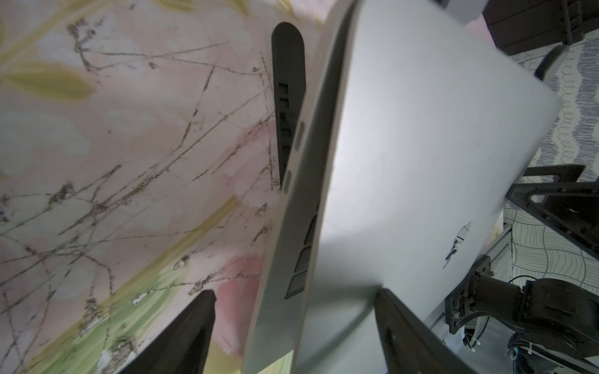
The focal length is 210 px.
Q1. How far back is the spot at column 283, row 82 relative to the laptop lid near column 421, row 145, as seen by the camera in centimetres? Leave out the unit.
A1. 9.9

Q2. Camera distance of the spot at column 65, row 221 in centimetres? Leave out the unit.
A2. 10.7

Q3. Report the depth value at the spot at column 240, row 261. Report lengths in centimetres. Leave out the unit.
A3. 15.8

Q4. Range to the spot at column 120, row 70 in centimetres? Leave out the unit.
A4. 11.7

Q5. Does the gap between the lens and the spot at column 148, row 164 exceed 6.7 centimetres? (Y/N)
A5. Y

